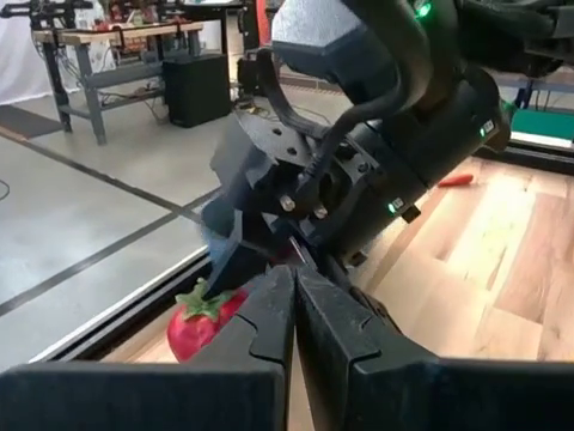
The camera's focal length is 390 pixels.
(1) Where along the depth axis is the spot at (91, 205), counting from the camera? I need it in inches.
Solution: I'd estimate 94.4 in.
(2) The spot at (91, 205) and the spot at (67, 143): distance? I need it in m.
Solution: I'd say 1.362 m.
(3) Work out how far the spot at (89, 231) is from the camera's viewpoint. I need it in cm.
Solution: Somewhere near 212.8 cm.
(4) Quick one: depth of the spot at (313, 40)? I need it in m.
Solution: It's about 0.162 m away.
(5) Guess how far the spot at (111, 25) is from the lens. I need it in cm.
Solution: 342.0 cm, roughly.
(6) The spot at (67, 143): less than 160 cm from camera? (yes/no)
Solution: no
